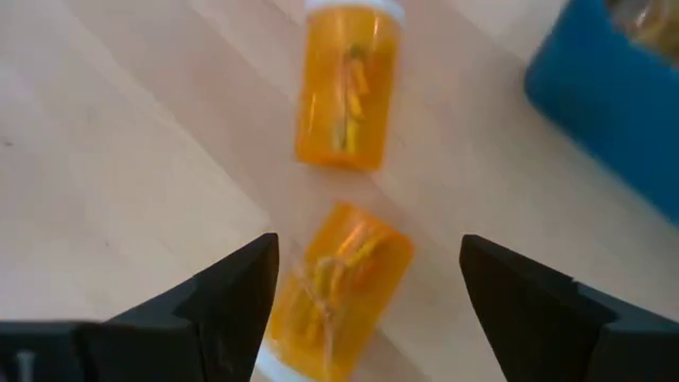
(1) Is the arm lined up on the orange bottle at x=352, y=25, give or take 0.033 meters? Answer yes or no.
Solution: No
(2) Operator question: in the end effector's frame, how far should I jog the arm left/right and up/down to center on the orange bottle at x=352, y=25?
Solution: Left 0.005 meters and up 0.070 meters
